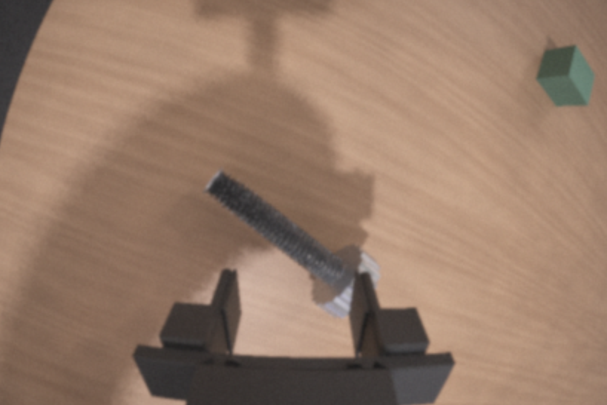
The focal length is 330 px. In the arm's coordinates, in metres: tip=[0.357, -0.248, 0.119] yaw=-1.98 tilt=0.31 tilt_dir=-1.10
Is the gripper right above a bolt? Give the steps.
Bolt: pixel (297, 245)
Spot straight below the gripper: (278, 257)
Offset right in the image ≈ 0.006 m
Offset up in the image ≈ 0.014 m
Image right, in the arm's axes = (cos(yaw), sin(yaw)) = (cos(-1.98), sin(-1.98)) = (-0.398, -0.917)
Image up, in the arm's axes = (-sin(yaw), cos(yaw)) = (0.917, -0.398)
Move = offset right × image right + offset up × image up = 0.006 × (-0.398, -0.917) + 0.014 × (0.917, -0.398) = (0.010, -0.011) m
Goal = tip + move = (0.357, -0.248) + (0.010, -0.011) = (0.367, -0.259) m
Length of the move = √(0.010² + (-0.011)²) = 0.015 m
Lined up (within 0.02 m)? 0.015 < 0.02, so yes
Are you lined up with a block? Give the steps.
Block: pixel (566, 76)
Spot straight below the gripper: (278, 257)
Offset right in the image ≈ 0.199 m
Offset up in the image ≈ 0.131 m
Image right, in the arm's axes = (cos(yaw), sin(yaw)) = (cos(-1.98), sin(-1.98)) = (-0.398, -0.917)
Image up, in the arm's axes = (-sin(yaw), cos(yaw)) = (0.917, -0.398)
Move = offset right × image right + offset up × image up = 0.199 × (-0.398, -0.917) + 0.131 × (0.917, -0.398) = (0.041, -0.235) m
Goal = tip + move = (0.357, -0.248) + (0.041, -0.235) = (0.398, -0.483) m
Length of the move = √(0.041² + (-0.235)²) = 0.239 m
Lined up (within 0.02 m)? 0.239 ≥ 0.02, so no
